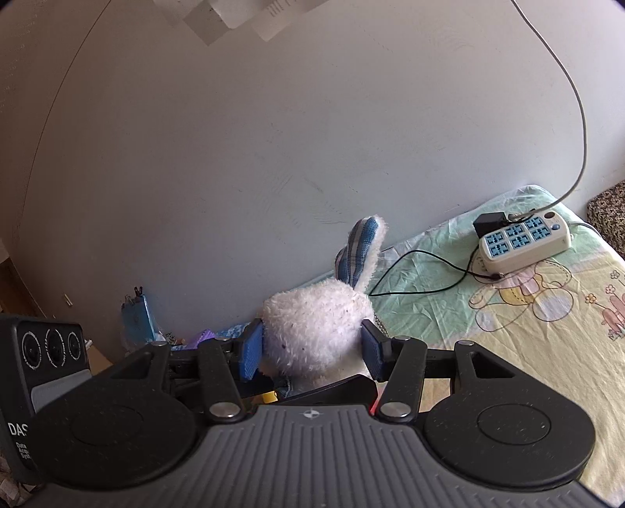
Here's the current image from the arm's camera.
Operator: I want to know how far the cartoon bed sheet at column 527, row 332 is from the camera. Report lengths in inches.
Robot: 11.4
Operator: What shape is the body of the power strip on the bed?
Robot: A rounded rectangle
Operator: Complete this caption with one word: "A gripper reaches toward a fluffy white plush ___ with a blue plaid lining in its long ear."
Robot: Bunny
Operator: Could you estimate how far the spot at column 323, row 304 is from the camera (inches)?
Robot: 5.3
Operator: Estimate the distance between the camera and the white power strip at column 523, row 242. Report lengths in inches.
Robot: 14.9
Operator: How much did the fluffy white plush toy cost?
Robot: Can't tell from the photo
